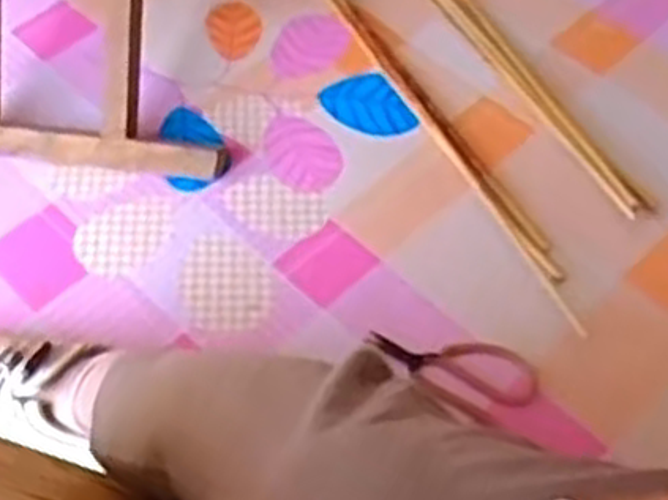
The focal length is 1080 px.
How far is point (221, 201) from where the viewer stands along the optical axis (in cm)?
83.5

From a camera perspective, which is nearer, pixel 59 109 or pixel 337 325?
pixel 337 325

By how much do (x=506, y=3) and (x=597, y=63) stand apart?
95mm

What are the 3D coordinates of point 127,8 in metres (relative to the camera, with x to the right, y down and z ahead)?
(-0.156, -0.183, 0.819)

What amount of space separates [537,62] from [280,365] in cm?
52.4

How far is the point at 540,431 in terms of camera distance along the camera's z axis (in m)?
0.723

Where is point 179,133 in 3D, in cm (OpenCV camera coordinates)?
(-12.5, -9.5, 87.7)

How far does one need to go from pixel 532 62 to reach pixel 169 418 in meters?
0.527

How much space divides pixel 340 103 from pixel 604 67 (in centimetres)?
22.3

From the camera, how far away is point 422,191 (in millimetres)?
852

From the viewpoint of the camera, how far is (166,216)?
0.829m

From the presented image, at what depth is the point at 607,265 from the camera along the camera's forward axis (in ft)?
2.574

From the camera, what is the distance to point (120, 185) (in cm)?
84.1

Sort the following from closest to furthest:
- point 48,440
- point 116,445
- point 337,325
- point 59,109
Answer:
point 116,445 < point 48,440 < point 337,325 < point 59,109

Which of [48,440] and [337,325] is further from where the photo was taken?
[337,325]

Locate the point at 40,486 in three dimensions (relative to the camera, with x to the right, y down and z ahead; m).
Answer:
(-0.135, 0.109, 0.509)

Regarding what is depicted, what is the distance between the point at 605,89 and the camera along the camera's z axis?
0.860 metres

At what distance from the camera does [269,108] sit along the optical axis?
2.912 ft

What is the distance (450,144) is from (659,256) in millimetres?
182

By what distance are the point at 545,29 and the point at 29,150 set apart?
0.433 metres

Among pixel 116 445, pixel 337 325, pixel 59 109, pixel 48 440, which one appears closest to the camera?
pixel 116 445

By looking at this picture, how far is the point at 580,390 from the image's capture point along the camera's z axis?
2.361 feet

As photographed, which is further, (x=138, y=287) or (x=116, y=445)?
(x=138, y=287)
